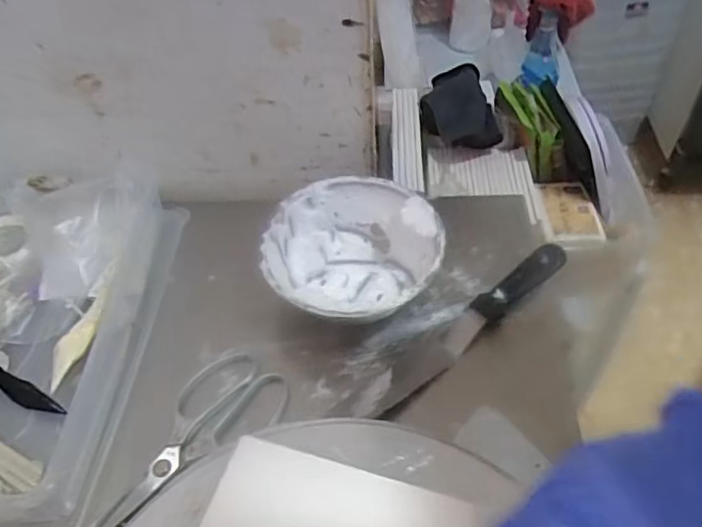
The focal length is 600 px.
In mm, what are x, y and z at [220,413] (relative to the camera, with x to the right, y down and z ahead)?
(-111, 128, 515)

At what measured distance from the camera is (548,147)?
0.817 meters

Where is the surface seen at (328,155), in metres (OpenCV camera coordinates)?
(-0.025, -0.117, 0.650)

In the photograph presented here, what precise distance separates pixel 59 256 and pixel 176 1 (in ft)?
0.863

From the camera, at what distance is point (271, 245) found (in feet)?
1.889

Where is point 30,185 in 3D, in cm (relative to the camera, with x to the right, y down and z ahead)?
(-35.0, -8.5, 65.7)

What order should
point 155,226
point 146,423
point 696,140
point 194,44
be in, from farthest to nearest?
point 696,140
point 155,226
point 194,44
point 146,423

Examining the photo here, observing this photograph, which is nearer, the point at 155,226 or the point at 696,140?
the point at 155,226

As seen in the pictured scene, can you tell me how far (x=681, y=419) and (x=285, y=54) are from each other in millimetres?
443

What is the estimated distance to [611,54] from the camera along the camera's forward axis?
5.079 feet

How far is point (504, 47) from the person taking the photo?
46.22 inches

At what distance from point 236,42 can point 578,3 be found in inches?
29.55

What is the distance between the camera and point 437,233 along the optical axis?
0.552 m

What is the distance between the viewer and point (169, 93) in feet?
1.979

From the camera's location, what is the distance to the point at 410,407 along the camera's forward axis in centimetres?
50.7

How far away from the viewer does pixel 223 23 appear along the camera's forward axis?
547 millimetres

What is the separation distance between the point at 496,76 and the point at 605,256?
1.810ft

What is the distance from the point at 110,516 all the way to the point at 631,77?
1639 millimetres

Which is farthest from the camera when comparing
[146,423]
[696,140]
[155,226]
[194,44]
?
[696,140]

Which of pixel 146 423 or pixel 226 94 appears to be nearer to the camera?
pixel 146 423

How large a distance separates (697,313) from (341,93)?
1250mm

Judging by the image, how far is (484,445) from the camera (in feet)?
1.610
